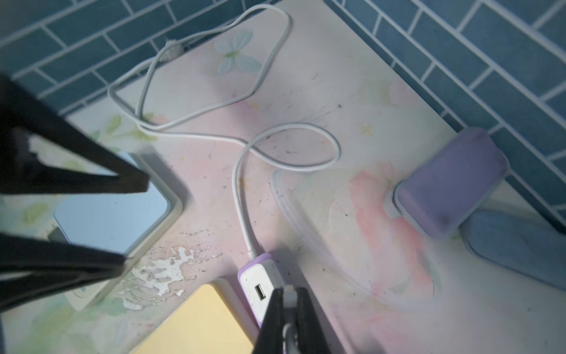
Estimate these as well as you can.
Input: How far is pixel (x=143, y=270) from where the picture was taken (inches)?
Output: 11.1 inches
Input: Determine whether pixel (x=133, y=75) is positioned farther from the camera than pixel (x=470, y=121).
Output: Yes
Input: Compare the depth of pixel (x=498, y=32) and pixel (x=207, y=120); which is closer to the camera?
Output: Pixel (x=498, y=32)
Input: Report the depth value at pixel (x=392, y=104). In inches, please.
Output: 13.6 inches
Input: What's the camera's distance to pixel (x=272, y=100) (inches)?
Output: 14.2 inches
